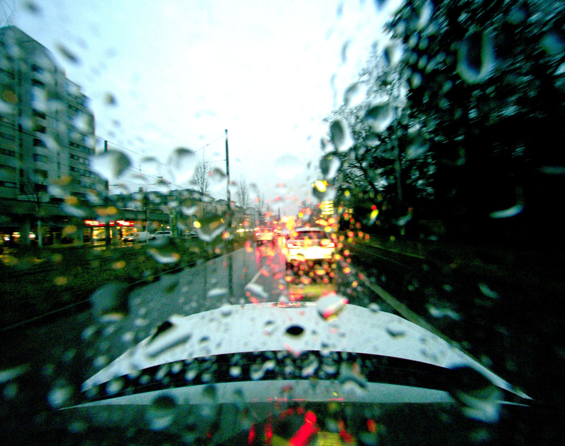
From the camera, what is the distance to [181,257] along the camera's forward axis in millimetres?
10710

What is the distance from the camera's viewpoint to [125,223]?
4661 cm

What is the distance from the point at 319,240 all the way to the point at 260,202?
2741cm

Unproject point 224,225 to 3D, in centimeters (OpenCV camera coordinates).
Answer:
(-1588, 86, 5417)

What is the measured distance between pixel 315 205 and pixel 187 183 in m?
31.5

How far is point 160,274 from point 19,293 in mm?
2988

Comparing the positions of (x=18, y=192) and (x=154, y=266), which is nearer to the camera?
(x=154, y=266)

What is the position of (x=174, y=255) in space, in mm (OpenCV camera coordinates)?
(-6152, 1860, 11607)

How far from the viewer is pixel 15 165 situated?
123 ft

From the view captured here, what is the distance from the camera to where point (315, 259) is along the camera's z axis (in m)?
7.13

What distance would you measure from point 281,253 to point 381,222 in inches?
447

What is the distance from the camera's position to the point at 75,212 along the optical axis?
114 ft

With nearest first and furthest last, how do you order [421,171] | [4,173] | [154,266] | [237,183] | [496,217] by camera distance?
[496,217] < [154,266] < [421,171] < [237,183] < [4,173]

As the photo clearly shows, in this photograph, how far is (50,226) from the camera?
32.5m

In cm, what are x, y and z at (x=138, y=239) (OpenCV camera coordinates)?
(-2799, 337, 3999)

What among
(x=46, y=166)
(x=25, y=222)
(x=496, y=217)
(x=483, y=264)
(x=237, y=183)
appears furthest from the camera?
(x=46, y=166)

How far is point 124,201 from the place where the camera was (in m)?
31.5

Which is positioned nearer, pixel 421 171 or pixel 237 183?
pixel 421 171

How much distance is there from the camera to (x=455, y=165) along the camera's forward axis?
21.5ft

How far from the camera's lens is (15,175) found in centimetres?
3735

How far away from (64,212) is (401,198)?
152 ft

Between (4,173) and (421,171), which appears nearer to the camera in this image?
(421,171)

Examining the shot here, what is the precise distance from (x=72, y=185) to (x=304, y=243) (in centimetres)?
6290
